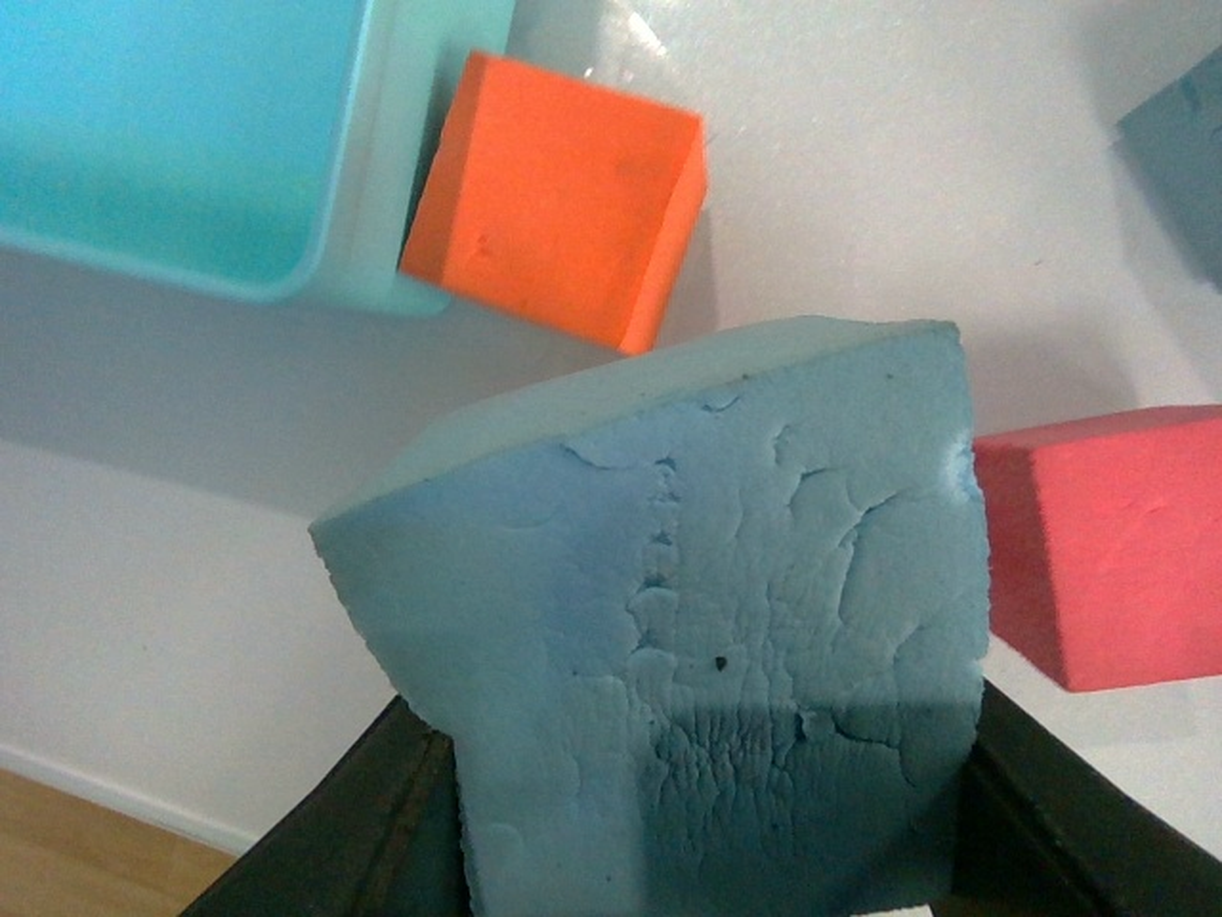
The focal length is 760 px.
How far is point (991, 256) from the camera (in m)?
0.236
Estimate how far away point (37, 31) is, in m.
0.270
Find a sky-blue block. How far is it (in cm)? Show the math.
Pixel: (726, 556)
Opposite edges: (384, 670), (987, 596)
Apparent size = √((987 - 384)² + (670 - 596)²) = 608 px
Real size ≈ 5.9 cm
Distance from the camera = focal length · real size / apparent size = 760 · 5.9 / 608 = 7.4 cm
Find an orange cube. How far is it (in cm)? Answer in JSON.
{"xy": [556, 201], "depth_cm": 19.0}
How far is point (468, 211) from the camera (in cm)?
19.2
